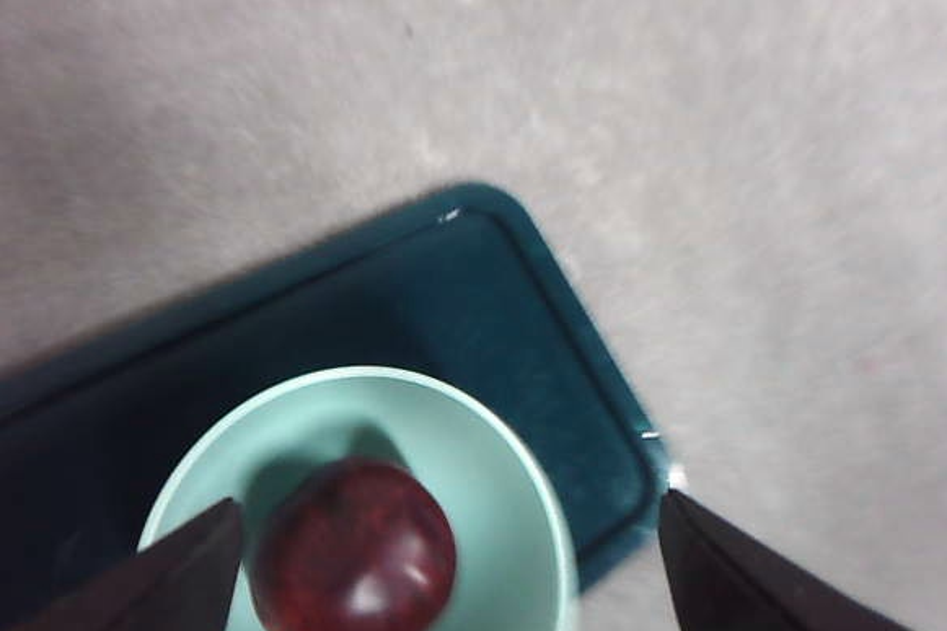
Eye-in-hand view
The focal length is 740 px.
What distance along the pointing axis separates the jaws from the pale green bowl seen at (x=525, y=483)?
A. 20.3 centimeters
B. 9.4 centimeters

B

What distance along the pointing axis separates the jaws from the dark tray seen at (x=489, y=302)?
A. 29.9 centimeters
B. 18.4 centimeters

B

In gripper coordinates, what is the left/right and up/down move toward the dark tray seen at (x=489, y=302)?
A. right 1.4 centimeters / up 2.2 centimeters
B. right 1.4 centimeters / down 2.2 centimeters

B

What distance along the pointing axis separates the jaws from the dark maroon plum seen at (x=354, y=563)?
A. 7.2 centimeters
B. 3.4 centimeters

A

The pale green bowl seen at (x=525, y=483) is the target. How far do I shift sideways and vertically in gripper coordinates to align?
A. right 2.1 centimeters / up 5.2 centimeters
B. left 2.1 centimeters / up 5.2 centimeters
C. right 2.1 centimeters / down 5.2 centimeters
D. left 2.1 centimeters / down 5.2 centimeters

C

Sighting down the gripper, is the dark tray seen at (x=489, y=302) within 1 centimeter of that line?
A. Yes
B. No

B

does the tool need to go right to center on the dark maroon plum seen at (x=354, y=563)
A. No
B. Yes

A

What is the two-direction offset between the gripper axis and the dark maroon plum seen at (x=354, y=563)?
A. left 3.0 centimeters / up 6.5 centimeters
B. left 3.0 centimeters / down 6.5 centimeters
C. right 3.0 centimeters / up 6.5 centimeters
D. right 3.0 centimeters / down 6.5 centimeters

B

